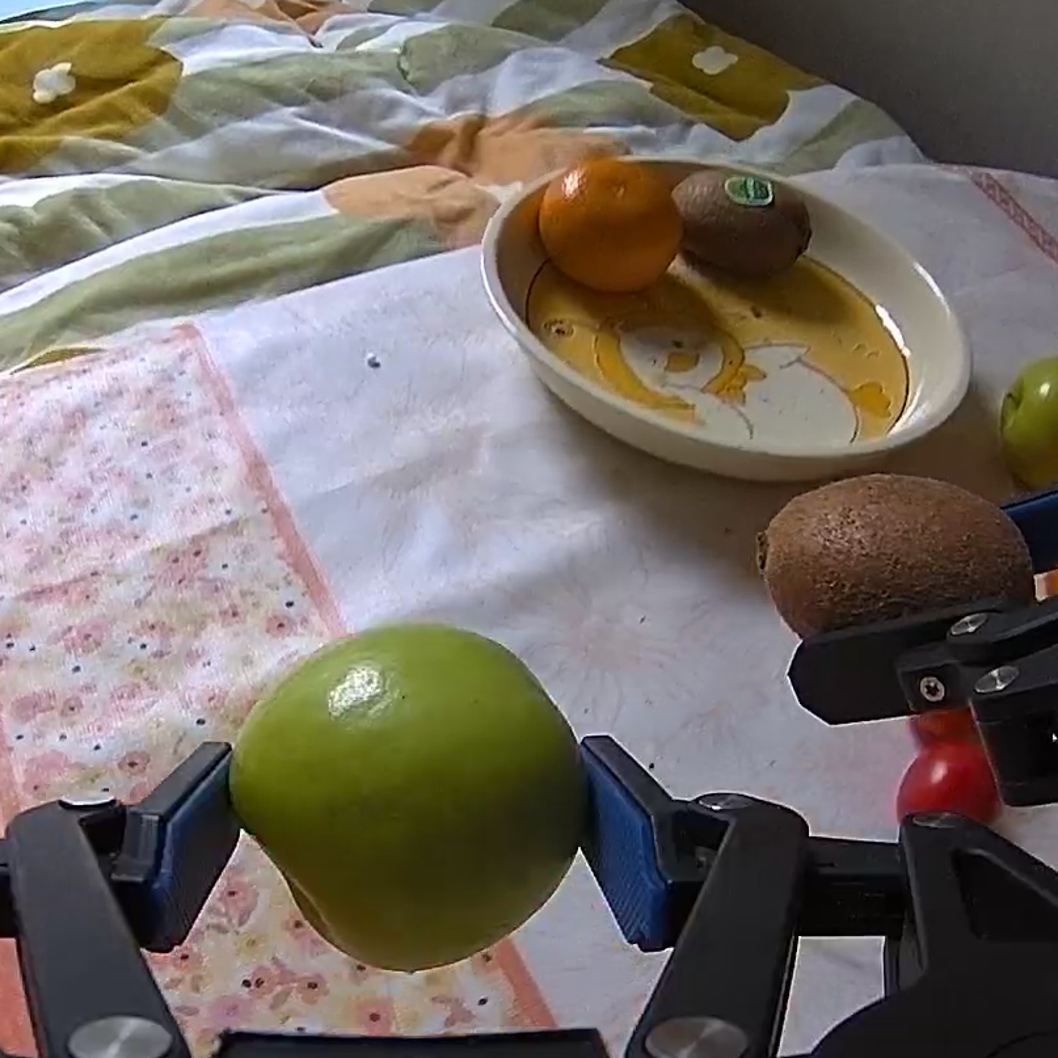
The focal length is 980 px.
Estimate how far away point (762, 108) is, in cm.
87.4
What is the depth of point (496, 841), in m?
0.121
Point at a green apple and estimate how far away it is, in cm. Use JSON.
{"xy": [405, 775], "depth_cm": 12.1}
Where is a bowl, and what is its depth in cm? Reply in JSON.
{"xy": [820, 366], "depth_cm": 36.9}
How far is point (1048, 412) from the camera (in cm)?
30.9
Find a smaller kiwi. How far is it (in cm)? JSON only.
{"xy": [864, 549], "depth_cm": 17.7}
